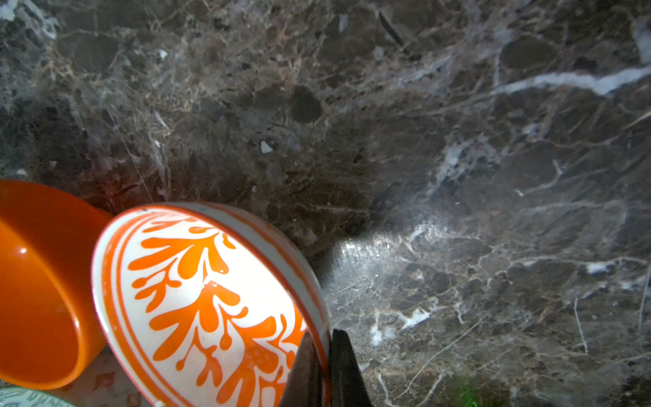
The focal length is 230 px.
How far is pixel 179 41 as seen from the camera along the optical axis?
117 millimetres

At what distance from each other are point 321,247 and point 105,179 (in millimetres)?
147

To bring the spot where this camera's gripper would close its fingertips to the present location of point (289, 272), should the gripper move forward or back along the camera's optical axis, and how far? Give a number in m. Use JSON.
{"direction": "back", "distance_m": 0.017}

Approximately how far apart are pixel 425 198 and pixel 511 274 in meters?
0.07

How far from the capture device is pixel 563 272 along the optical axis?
0.409 ft

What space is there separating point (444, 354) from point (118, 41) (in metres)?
0.26

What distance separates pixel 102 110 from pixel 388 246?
0.18 metres

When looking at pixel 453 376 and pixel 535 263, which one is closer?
pixel 535 263

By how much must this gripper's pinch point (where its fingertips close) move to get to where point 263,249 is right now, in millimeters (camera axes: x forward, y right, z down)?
(-19, -20, -38)

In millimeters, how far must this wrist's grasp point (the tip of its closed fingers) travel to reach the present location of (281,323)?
54

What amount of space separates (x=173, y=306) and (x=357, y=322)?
114mm

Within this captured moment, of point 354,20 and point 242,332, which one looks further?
point 242,332

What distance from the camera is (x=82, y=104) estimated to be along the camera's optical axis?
0.444ft

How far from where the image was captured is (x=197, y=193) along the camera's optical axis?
0.14 metres

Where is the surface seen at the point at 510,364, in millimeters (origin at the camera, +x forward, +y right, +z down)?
(147, 122, 94)

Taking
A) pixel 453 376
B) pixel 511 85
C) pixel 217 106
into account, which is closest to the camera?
pixel 511 85

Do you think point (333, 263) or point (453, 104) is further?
point (333, 263)

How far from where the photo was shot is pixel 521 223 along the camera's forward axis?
0.394 feet

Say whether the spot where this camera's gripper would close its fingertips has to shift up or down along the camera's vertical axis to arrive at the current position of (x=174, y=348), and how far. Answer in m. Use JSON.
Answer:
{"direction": "down", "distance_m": 0.023}

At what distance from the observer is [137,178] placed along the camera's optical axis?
0.478ft

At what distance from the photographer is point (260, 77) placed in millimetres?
117

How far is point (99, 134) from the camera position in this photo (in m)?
0.14

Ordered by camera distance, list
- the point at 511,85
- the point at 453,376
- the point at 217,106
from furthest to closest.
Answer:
the point at 453,376 > the point at 217,106 > the point at 511,85

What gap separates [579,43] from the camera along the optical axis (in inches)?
3.76

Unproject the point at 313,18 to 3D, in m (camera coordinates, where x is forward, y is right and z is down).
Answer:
(0.106, -0.004, -0.083)

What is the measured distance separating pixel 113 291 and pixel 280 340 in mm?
89

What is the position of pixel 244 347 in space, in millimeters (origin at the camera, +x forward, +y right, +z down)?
(140, -47, 79)
